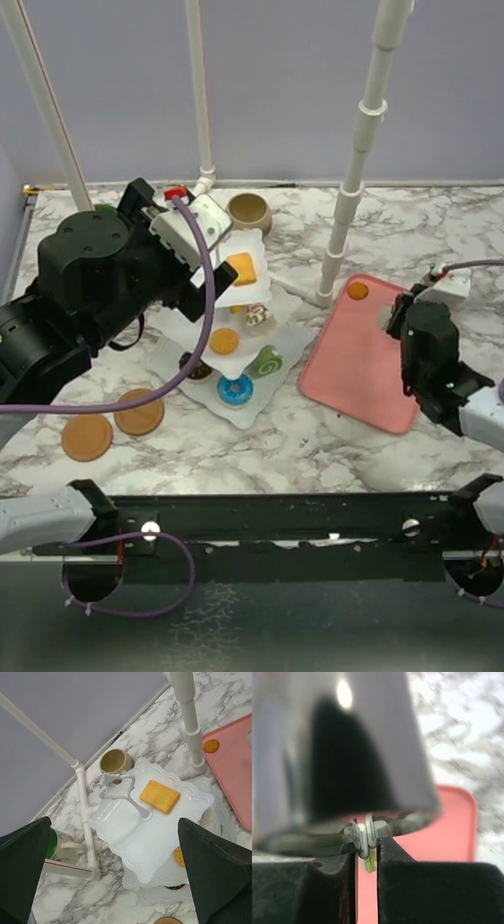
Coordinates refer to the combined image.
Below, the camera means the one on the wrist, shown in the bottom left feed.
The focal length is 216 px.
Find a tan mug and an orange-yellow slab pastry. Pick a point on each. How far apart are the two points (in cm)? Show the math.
Tan mug: at (115, 761), depth ≈ 66.9 cm
Orange-yellow slab pastry: at (160, 796), depth ≈ 32.0 cm
Gap in the image plane ≈ 13.2 cm
Depth gap = 66.9 - 32.0 = 34.9 cm
Total distance = √(gap in the image plane² + depth gap²) = √(13.2² + 34.9²) = 37.3 cm
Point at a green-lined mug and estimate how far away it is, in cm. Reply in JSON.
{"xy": [57, 844], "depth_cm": 56.1}
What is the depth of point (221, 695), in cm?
66.7
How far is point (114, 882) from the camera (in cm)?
56.8
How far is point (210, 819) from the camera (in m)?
0.391
